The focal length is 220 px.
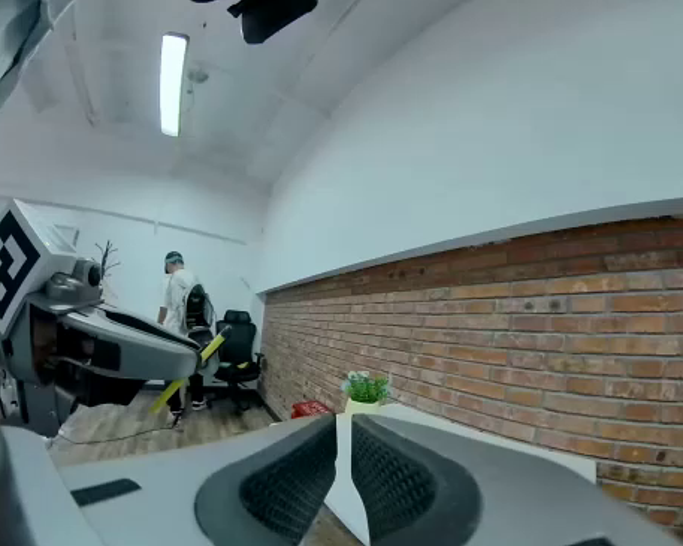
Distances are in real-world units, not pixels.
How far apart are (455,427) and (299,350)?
1.555 metres

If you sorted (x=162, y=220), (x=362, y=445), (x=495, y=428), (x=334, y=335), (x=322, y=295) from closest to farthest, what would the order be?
(x=362, y=445) → (x=495, y=428) → (x=334, y=335) → (x=322, y=295) → (x=162, y=220)

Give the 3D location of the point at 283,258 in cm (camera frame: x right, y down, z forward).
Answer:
(-62.5, -16.6, 239.0)

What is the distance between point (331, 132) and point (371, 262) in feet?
5.151

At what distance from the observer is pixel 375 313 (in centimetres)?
124.0

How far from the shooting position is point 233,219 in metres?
3.509

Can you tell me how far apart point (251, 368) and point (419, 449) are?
313.2 cm

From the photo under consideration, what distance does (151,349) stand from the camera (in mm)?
124

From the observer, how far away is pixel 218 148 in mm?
3033

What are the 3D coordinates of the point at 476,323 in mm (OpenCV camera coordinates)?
(506, 181, 760)

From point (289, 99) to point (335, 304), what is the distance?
2.271 m

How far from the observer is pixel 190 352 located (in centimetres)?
15.1

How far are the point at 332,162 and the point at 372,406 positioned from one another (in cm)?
179.8

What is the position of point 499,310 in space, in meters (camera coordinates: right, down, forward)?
(0.562, 0.121, 0.698)

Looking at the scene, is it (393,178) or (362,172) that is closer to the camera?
(393,178)

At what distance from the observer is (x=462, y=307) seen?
826 mm

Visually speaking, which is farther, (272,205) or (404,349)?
(272,205)

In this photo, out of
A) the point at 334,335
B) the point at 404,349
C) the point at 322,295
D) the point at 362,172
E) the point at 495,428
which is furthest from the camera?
the point at 322,295

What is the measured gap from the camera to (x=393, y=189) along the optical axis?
1.099 metres

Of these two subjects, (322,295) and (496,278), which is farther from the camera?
(322,295)

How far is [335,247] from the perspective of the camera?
1.478m

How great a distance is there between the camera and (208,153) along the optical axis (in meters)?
3.101

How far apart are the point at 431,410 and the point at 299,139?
3310 mm
